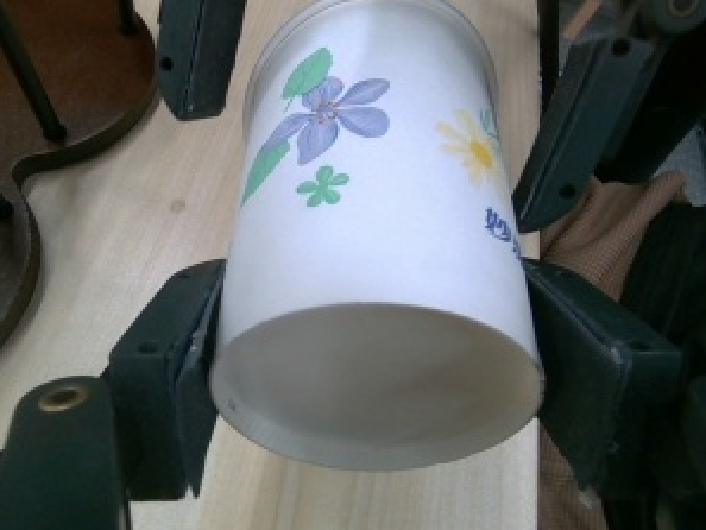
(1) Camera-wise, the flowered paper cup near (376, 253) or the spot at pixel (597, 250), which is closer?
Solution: the flowered paper cup near (376, 253)
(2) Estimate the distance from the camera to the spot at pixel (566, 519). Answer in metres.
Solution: 0.248 meters
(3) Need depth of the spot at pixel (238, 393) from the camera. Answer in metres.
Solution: 0.075 meters
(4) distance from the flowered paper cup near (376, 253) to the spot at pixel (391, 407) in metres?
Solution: 0.026 meters
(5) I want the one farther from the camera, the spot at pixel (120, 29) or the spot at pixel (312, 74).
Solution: the spot at pixel (120, 29)
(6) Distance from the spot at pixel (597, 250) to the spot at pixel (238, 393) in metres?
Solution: 0.271 meters
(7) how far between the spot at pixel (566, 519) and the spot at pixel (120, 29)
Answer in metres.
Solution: 0.303 meters
